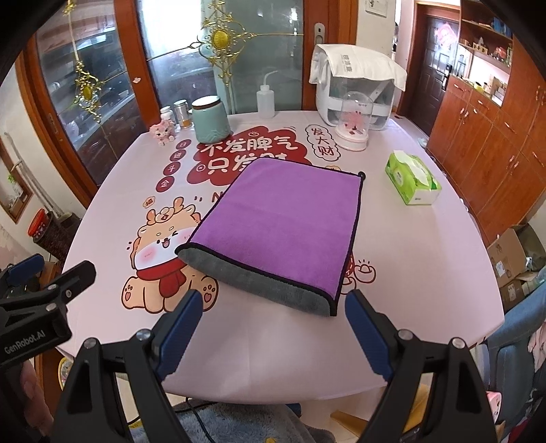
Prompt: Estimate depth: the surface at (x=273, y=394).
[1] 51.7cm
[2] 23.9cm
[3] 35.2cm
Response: 2

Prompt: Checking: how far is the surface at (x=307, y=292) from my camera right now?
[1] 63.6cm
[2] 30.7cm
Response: 2

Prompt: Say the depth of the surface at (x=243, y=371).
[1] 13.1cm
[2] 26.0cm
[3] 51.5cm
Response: 2

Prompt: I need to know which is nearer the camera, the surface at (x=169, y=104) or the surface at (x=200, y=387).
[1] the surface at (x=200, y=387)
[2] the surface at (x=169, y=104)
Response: 1

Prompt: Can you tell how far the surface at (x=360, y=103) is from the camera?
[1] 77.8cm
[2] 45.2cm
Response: 2

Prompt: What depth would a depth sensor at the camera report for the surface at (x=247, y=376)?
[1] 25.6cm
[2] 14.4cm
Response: 1

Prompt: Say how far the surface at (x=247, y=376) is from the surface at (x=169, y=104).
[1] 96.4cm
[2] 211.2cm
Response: 1

